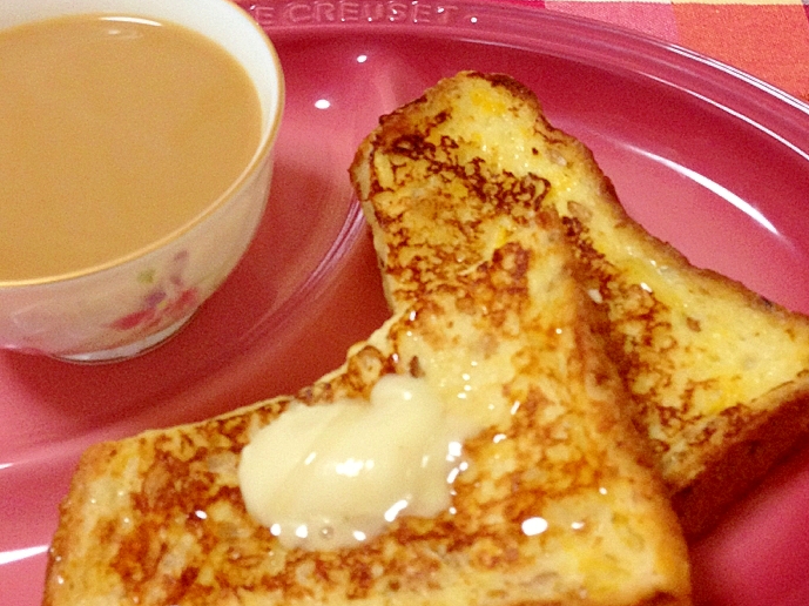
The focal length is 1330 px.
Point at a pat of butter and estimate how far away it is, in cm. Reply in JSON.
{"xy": [354, 465], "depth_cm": 24.4}
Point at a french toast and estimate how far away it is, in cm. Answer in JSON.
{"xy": [410, 580], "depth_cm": 24.0}
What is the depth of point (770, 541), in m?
0.255
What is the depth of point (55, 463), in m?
0.268
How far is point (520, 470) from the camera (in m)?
0.246
